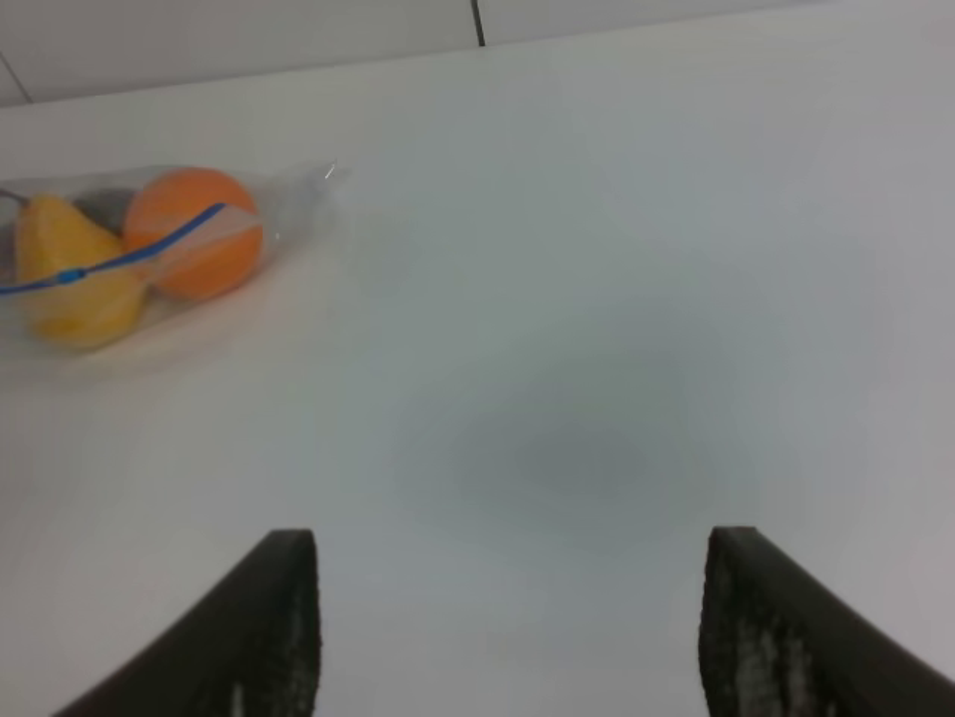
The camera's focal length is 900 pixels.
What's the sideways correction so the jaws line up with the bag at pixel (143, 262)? Probably 18.5 cm to the left.
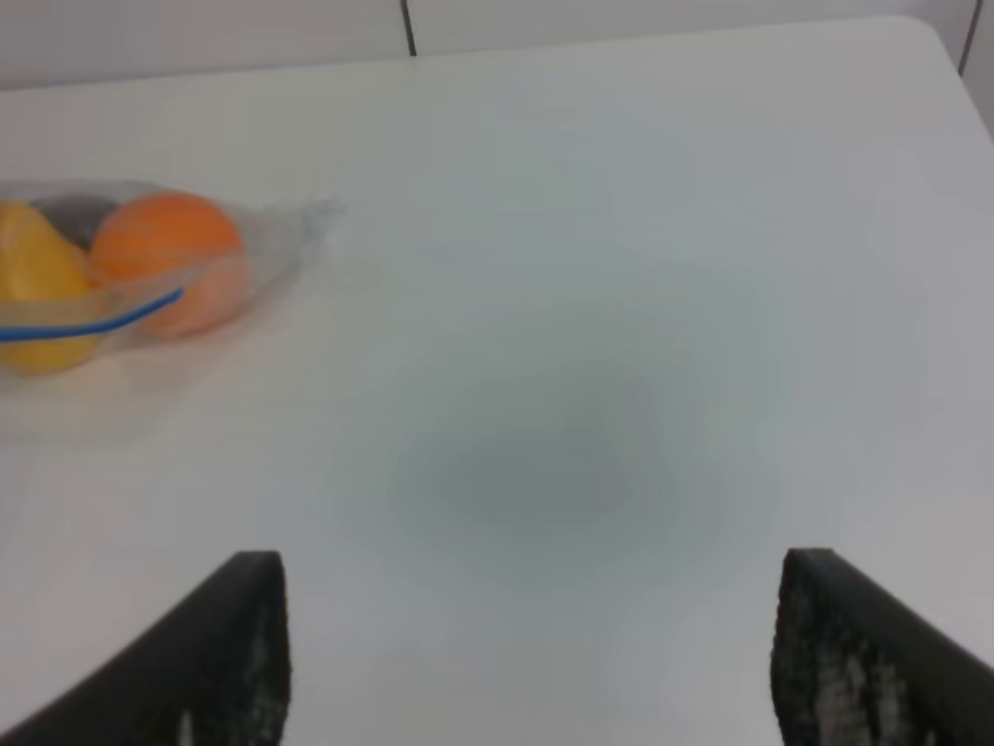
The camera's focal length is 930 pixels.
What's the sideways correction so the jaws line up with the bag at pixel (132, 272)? Probably 19.0 cm to the left.
